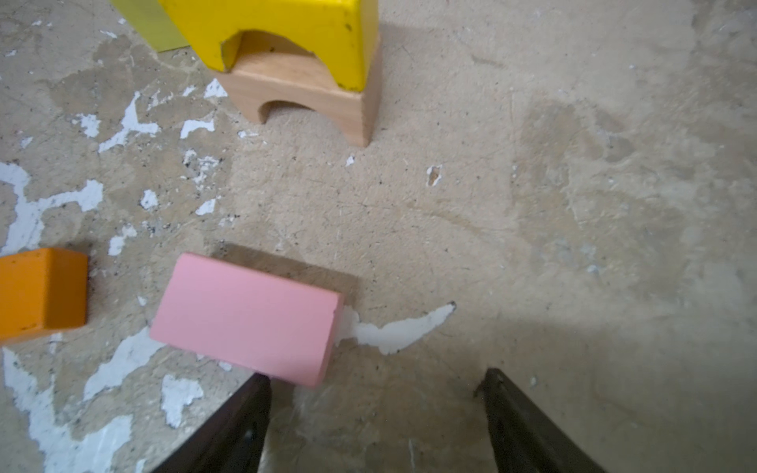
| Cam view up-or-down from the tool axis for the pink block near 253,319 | Up |
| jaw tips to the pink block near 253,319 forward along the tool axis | 0.2 inches |
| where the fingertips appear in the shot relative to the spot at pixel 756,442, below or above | Above |
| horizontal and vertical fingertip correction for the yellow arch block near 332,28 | Left 0.4 inches and up 4.0 inches |
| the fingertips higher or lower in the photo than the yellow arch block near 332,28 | Lower |
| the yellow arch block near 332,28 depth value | 2.8 inches |
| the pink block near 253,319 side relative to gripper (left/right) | Left |
